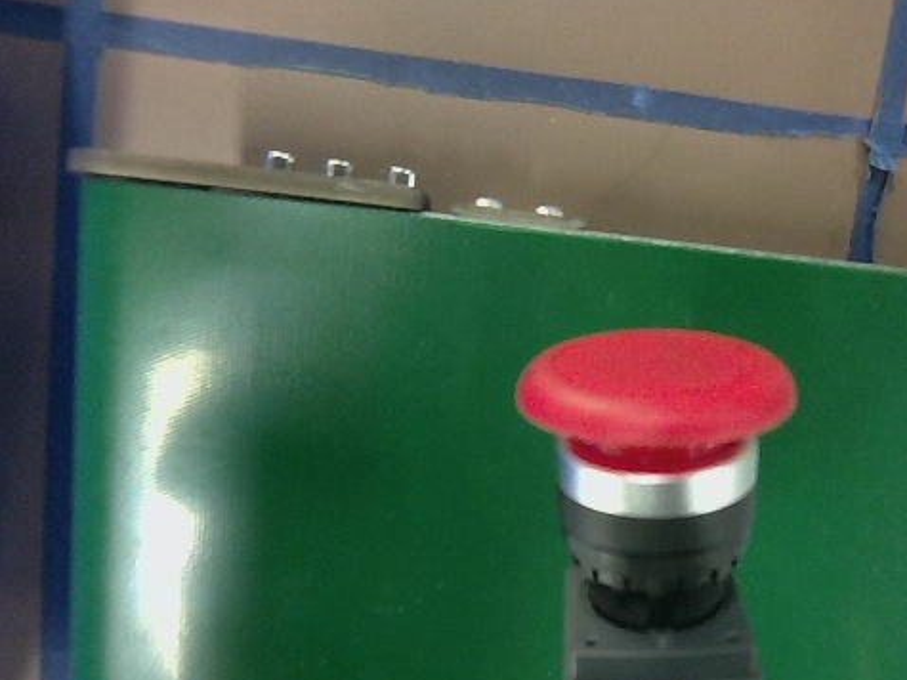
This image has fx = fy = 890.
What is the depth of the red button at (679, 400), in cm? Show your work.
Physical span ≈ 4.4 cm
Edges: (516, 400), (795, 400)
Span in the image = 795 - 516 = 279 px
Depth = focal length · physical span / span in the image = 890 · 4.4 / 279 = 14.0 cm
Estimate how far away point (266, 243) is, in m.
0.20
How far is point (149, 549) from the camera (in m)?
0.21
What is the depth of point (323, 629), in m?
0.22
